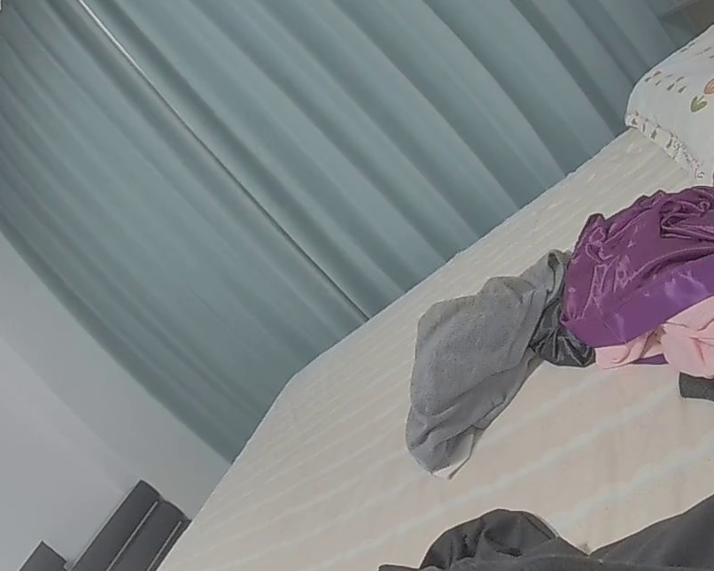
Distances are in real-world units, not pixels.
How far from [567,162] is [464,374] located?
3.923 feet

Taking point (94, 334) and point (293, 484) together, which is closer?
point (293, 484)

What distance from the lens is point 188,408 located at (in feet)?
9.013

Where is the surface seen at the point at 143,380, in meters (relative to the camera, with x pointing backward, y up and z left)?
(-2.785, -0.566, 1.366)

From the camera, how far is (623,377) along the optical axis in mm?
384

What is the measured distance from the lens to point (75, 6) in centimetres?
179.9

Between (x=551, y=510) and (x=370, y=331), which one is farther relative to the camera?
(x=370, y=331)

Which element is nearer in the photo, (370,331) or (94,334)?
(370,331)

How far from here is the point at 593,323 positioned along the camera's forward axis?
1.336 ft

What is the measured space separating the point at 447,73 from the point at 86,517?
2.960m

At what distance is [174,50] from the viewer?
174.0 centimetres

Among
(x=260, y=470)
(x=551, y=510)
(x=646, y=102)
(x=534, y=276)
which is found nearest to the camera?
(x=551, y=510)

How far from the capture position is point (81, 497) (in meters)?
2.423

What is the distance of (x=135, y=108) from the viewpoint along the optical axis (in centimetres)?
191.6

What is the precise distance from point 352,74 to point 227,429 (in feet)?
6.940

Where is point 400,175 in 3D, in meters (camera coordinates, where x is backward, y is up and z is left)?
(-1.655, 0.399, -0.153)

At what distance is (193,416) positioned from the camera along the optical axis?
9.076ft

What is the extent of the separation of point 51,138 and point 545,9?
233.4 centimetres

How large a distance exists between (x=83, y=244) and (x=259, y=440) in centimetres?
173.1

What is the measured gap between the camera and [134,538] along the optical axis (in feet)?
7.399

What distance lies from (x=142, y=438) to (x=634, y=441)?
2.893m

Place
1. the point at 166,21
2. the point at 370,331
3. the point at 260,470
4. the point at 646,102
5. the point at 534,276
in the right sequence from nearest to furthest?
the point at 534,276 → the point at 646,102 → the point at 260,470 → the point at 370,331 → the point at 166,21

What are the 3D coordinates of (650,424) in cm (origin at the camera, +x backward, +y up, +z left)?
(-31.1, -11.0, -23.7)
